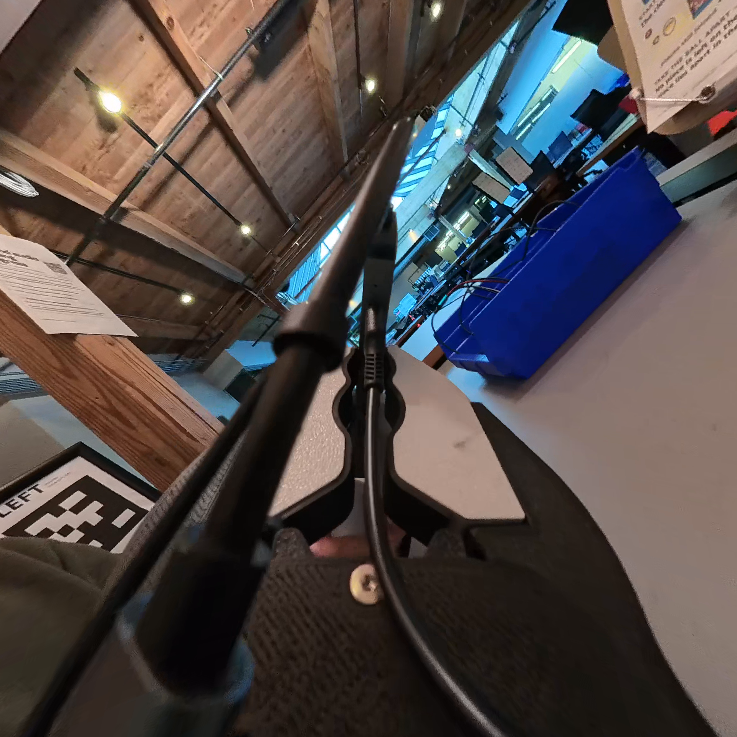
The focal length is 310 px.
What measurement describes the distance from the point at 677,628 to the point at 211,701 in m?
0.178

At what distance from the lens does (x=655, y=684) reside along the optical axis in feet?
0.141

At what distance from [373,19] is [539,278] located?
5063 mm

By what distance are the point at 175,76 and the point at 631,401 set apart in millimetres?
3627

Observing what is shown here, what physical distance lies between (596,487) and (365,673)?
218 millimetres

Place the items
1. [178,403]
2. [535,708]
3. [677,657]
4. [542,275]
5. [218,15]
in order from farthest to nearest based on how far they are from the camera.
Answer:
1. [218,15]
2. [178,403]
3. [542,275]
4. [677,657]
5. [535,708]

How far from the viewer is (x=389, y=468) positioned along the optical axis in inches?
2.92

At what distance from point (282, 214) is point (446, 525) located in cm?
571.3

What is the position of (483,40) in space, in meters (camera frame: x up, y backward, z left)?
(5.293, -4.995, -1.857)

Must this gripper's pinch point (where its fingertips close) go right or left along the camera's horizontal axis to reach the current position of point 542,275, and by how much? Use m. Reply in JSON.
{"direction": "right", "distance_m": 0.204}

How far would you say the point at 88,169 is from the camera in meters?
2.435

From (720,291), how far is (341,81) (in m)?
5.146

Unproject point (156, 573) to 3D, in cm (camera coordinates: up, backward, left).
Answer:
(-3.6, -5.5, 3.8)

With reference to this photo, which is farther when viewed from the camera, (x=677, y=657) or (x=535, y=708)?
(x=677, y=657)

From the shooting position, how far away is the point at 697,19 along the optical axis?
261 mm

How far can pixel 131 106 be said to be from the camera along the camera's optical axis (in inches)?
92.57

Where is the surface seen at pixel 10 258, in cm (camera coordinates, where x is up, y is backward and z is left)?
(30.4, -85.6, 99.2)

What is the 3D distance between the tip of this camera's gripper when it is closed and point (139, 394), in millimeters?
913

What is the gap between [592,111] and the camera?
3.329 meters

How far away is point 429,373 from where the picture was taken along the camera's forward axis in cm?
10.8

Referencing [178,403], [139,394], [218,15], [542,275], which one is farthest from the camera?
[218,15]

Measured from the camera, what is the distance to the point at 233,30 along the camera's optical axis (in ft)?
8.253

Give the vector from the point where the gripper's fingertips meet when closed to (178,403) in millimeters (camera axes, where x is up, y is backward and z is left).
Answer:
(-110, -752, 552)

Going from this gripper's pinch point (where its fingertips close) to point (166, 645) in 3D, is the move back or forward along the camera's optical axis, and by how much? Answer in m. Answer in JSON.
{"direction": "back", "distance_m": 0.101}

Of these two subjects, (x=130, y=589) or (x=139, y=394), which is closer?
(x=130, y=589)

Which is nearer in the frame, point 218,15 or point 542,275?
point 542,275

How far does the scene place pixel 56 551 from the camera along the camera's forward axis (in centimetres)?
33.4
